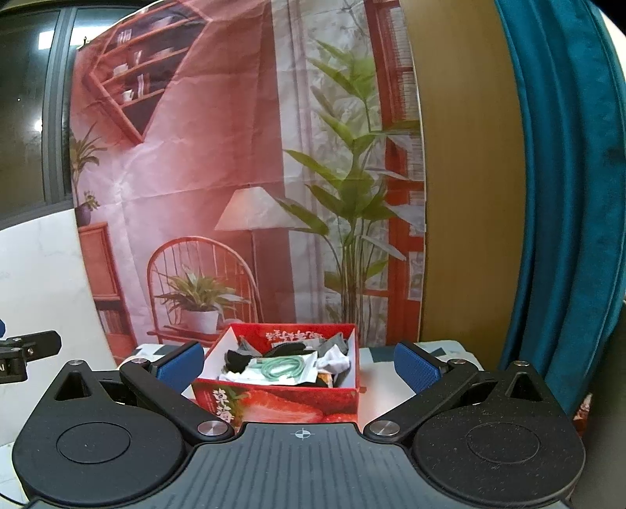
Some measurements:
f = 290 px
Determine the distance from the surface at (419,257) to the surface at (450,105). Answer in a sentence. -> They're about 44.4 cm apart.
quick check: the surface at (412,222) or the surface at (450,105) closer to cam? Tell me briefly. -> Closer: the surface at (450,105)
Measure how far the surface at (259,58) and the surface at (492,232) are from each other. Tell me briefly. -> approx 79.8 cm
